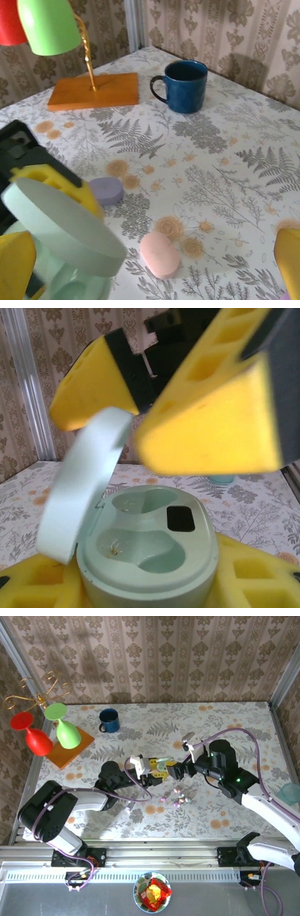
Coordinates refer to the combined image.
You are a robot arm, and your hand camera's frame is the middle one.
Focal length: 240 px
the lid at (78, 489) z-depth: 5.8 cm
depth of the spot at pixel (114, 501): 8.7 cm
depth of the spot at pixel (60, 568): 6.6 cm
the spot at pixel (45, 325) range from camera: 66.2 cm
